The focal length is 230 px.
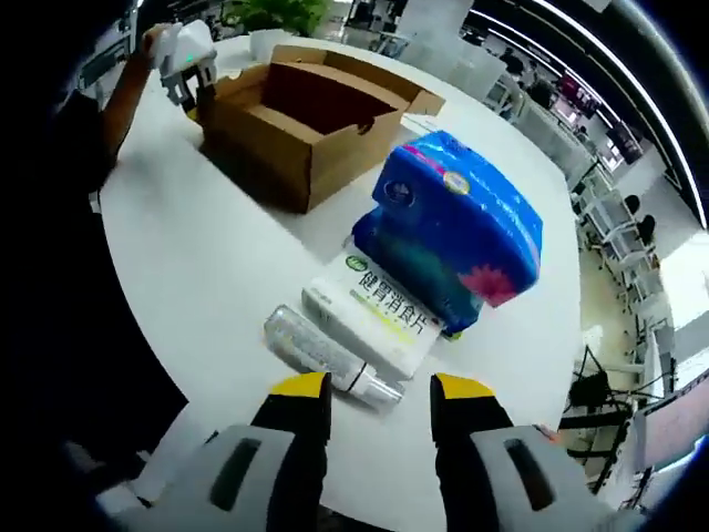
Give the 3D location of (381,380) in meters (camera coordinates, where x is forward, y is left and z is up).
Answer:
(0.173, -0.008, -0.088)

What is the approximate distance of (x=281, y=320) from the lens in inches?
6.68

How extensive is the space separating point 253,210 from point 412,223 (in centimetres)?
17.8

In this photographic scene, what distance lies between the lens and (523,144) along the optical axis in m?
0.615

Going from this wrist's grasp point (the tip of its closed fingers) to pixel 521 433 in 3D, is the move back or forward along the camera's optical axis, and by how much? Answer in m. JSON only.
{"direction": "back", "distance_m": 0.078}

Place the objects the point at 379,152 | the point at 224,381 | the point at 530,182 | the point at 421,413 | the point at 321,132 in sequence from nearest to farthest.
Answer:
1. the point at 224,381
2. the point at 421,413
3. the point at 379,152
4. the point at 321,132
5. the point at 530,182

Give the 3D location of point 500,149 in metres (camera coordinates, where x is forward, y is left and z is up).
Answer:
(0.498, -0.348, 0.329)

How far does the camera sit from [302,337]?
16.8cm

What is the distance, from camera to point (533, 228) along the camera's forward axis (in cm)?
15.3

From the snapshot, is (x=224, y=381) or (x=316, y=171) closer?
(x=224, y=381)

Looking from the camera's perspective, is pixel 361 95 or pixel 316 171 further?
pixel 361 95

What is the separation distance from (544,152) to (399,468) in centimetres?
120.5

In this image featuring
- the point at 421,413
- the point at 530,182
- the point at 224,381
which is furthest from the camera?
the point at 530,182

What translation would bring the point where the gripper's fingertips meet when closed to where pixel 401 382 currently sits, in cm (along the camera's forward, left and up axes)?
(6.9, -1.7, -4.8)

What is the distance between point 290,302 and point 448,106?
68.1cm

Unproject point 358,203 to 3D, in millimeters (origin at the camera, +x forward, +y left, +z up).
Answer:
(272, 15, 81)

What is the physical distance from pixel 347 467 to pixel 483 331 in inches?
8.03

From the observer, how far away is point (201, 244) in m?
0.199

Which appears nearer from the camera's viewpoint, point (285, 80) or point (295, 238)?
point (295, 238)

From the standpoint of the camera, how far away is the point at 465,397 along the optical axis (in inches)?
3.17

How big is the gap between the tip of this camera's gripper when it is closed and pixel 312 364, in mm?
69

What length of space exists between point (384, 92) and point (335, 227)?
279mm

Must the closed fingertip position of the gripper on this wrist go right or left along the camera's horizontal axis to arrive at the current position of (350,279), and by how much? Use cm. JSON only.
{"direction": "left", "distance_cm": 2.9}

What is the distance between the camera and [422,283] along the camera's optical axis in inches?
7.99

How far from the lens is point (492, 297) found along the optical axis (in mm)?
162

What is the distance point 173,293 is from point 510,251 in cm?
29.3

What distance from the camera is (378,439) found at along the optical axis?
16.9cm
